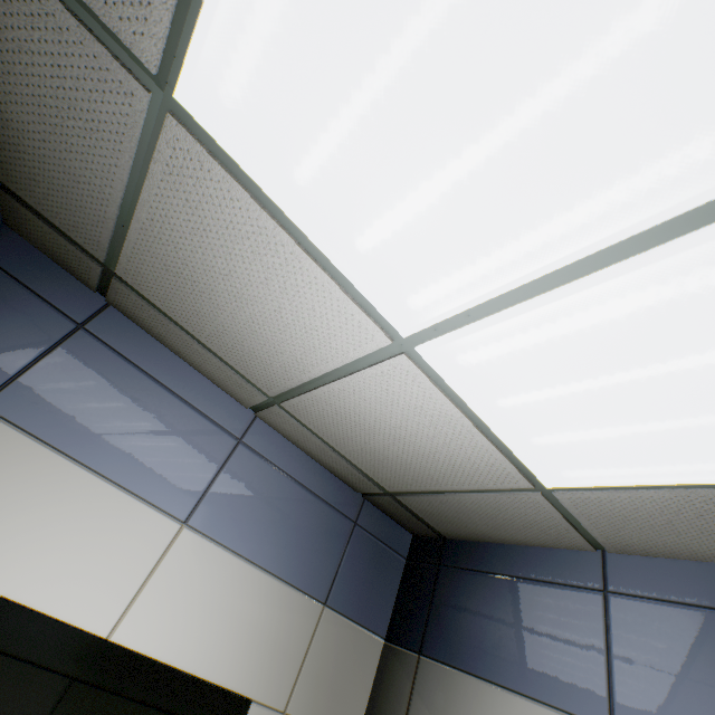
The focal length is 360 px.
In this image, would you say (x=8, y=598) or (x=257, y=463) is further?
(x=257, y=463)

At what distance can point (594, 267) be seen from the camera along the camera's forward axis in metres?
0.86

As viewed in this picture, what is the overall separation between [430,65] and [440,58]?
0.07 ft

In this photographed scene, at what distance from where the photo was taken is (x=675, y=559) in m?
1.62

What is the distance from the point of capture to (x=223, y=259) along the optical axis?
4.28 feet

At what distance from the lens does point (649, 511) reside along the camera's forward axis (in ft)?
4.71

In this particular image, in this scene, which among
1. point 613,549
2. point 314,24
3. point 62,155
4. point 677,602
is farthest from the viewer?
point 613,549

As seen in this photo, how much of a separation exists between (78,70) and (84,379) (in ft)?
4.22

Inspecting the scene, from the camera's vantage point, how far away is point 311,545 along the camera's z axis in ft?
7.25

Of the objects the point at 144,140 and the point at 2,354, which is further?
the point at 2,354

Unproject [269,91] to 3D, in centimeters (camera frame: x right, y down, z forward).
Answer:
(-20, -62, 83)

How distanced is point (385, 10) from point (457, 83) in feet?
0.59

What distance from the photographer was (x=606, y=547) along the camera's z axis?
5.85 ft

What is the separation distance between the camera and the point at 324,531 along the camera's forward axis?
2297 mm

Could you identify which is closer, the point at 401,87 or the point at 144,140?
the point at 401,87

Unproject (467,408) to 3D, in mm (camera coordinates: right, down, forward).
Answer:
(437, 202, 1420)

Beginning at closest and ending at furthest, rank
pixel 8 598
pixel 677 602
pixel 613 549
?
pixel 8 598 → pixel 677 602 → pixel 613 549

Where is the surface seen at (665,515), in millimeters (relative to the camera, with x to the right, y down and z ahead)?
(1222, 628, 1420)

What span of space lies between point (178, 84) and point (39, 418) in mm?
1512

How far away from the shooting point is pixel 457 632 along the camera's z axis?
206 centimetres

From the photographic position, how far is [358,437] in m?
1.92

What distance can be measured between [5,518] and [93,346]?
79 cm

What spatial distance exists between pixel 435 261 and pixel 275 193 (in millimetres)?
496
